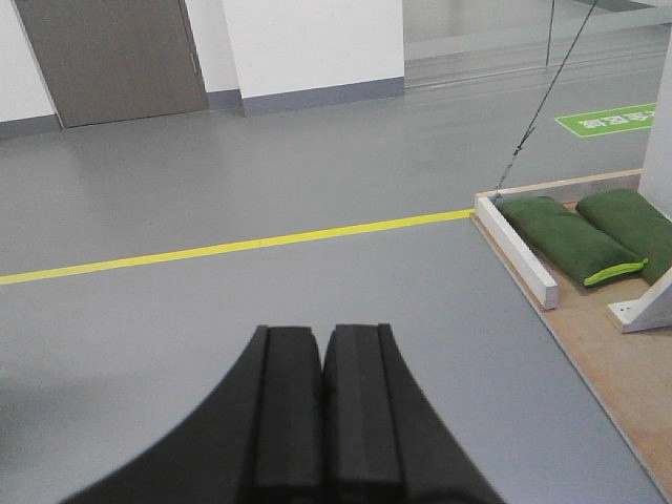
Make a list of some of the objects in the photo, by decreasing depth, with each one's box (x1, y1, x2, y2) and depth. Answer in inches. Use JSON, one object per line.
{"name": "brown door", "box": [15, 0, 208, 127], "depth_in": 122.2}
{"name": "green sandbag", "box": [576, 189, 672, 285], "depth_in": 60.7}
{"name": "green sandbag", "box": [498, 196, 646, 287], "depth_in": 55.0}
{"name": "wooden platform", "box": [475, 217, 672, 503], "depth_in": 45.2}

